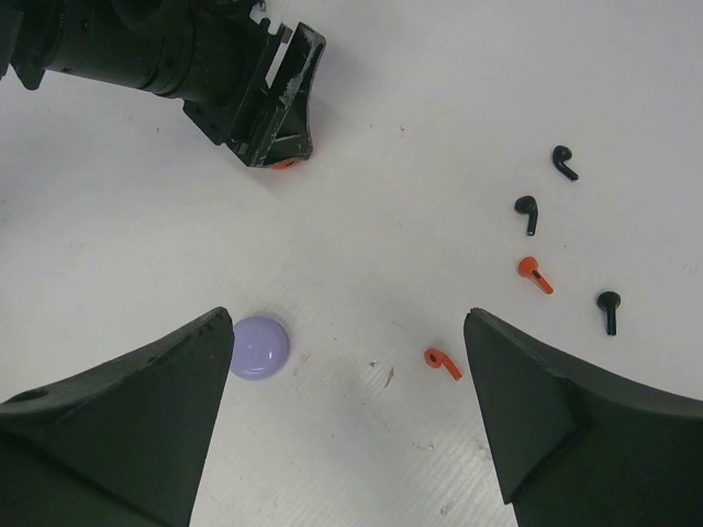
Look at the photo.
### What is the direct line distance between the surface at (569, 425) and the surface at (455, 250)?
27.5 centimetres

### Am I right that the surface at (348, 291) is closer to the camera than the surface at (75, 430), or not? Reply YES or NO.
NO

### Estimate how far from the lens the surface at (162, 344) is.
10.7 centimetres

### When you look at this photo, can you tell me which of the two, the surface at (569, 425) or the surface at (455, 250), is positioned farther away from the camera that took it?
the surface at (455, 250)

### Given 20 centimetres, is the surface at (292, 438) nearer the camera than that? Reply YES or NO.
NO

